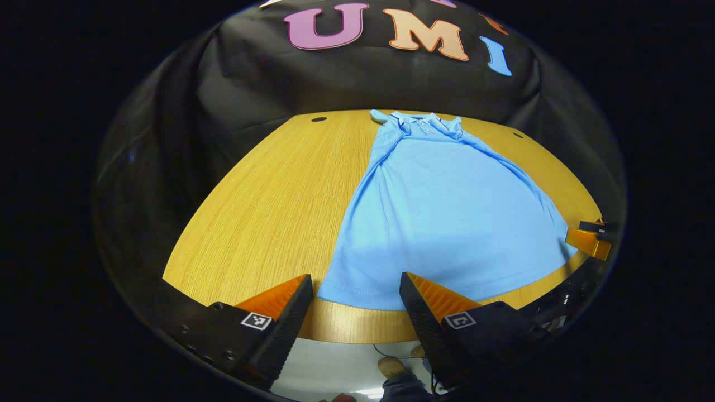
[INFO] camera proximity the surface at (465, 168) vs the surface at (219, 222): The surface at (219, 222)
